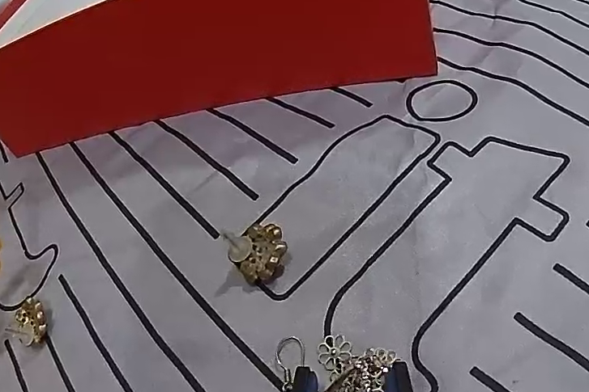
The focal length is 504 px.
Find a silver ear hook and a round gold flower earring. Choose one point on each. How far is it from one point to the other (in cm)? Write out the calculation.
Silver ear hook: pixel (290, 352), depth ≈ 13.9 cm
Round gold flower earring: pixel (260, 251), depth ≈ 15.4 cm
Gap across the image ≈ 3.1 cm
Depth gap = 15.4 - 13.9 = 1.5 cm
Straight-line distance = √(gap across the image² + depth gap²) = √(3.1² + 1.5²) = 3.4 cm
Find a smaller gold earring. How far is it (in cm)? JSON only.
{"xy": [31, 320], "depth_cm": 16.2}
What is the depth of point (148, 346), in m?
0.151
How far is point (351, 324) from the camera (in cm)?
14.0
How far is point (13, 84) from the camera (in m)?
0.186
